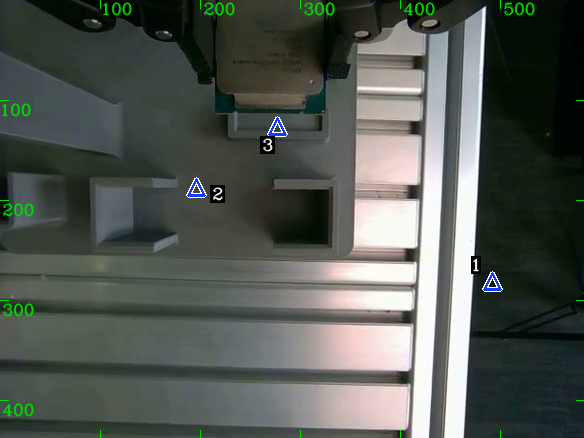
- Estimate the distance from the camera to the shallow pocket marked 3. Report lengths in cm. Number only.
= 21.5
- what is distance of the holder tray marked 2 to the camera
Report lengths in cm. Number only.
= 22.9
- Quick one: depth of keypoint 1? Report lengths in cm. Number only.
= 110.7
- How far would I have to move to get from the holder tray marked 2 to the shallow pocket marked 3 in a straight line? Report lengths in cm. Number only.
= 6.1
